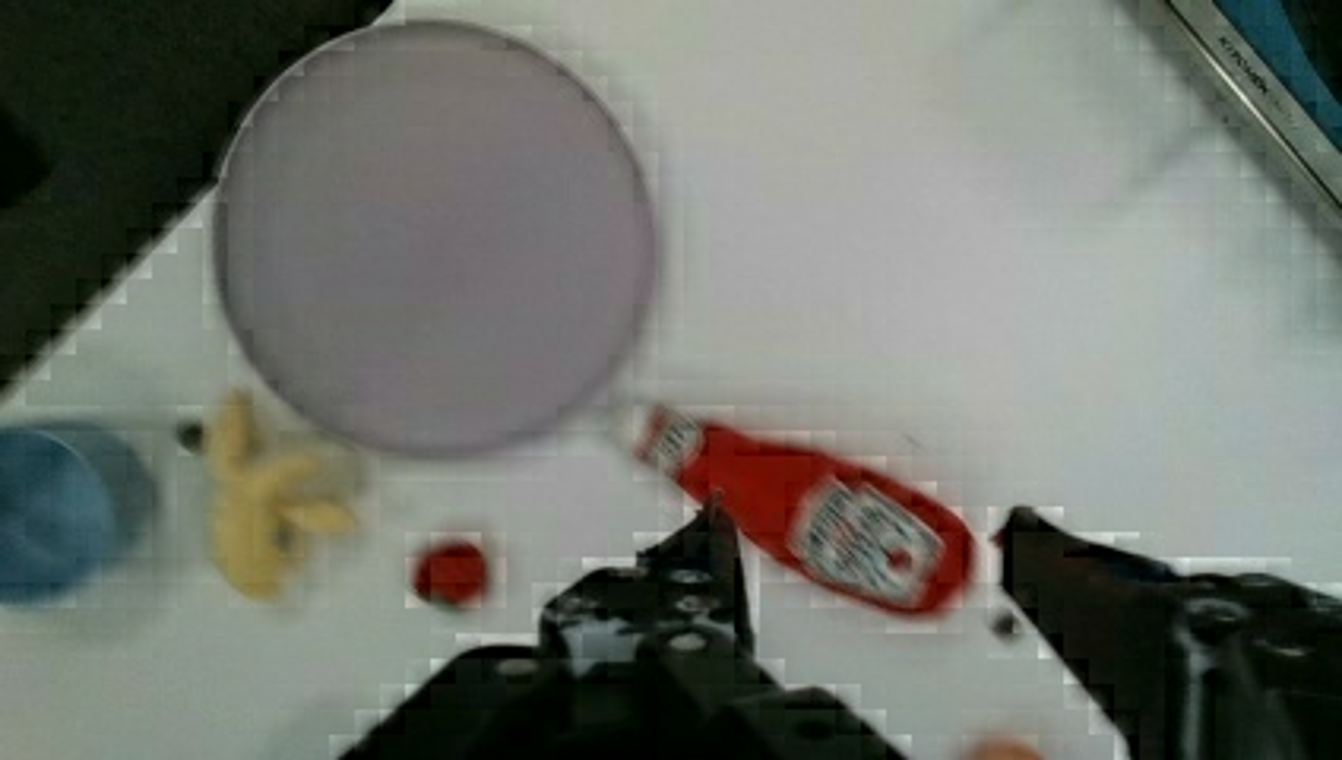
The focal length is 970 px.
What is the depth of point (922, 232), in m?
0.577
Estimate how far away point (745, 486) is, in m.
0.549
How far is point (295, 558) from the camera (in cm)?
55.9
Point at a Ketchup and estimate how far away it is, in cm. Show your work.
Location: (859, 530)
Endpoints: (628, 440), (966, 575)
Apparent size = √((966 − 628)² + (575 − 440)²) = 364 px
Actual size ≈ 20.3 cm
Depth = focal length × actual size / apparent size = 970 × 20.3 / 364 = 54.1 cm
